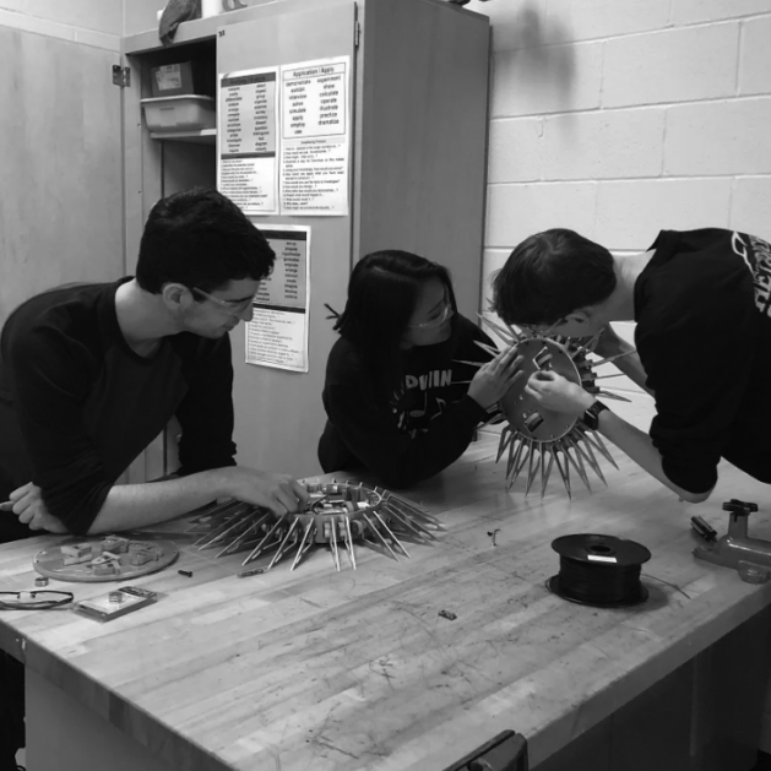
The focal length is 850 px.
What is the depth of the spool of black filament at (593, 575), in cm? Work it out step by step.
Endpoints: (548, 584), (643, 584)
True size ≈ 13.9 cm
Apparent size = 643 − 548 = 95 px
Depth = focal length × true size / apparent size = 850 × 13.9 / 95 = 124.4 cm
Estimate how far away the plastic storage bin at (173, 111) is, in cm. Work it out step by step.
Endpoints: (142, 116), (215, 110)
True size ≈ 25.5 cm
Apparent size = √((215 − 142)² + (116 − 110)²) = 73 px
Depth = focal length × true size / apparent size = 850 × 25.5 / 73 = 296.9 cm
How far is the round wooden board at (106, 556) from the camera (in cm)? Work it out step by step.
Endpoints: (33, 566), (178, 551)
True size ≈ 22.2 cm
Apparent size = √((178 − 33)² + (566 − 551)²) = 146 px
Depth = focal length × true size / apparent size = 850 × 22.2 / 146 = 129.2 cm
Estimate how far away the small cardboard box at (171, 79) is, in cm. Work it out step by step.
Endpoints: (151, 79), (193, 79)
True size ≈ 15.0 cm
Apparent size = 193 − 151 = 42 px
Depth = focal length × true size / apparent size = 850 × 15.0 / 42 = 303.6 cm
